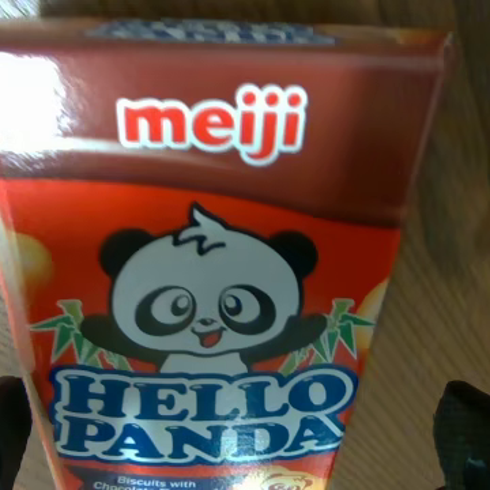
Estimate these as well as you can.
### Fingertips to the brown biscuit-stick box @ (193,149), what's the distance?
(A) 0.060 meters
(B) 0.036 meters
(A) 0.060 meters

